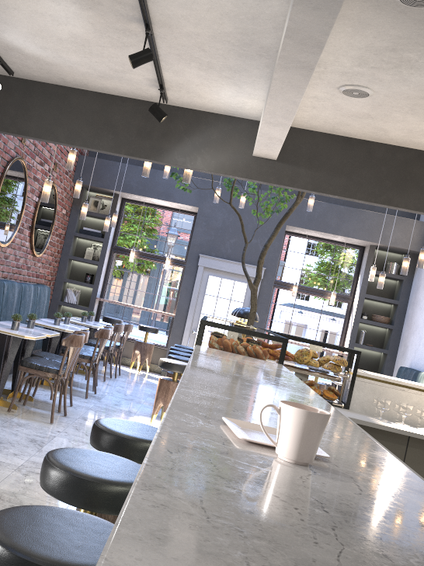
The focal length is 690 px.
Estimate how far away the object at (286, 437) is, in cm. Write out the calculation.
Opposite edges: (223, 417), (320, 442)
Actual span ≈ 19.0 cm
Span in the image = √((320 - 223)² + (442 - 417)²) = 100 px
Depth = focal length × actual span / span in the image = 690 × 19.0 / 100 = 131.1 cm
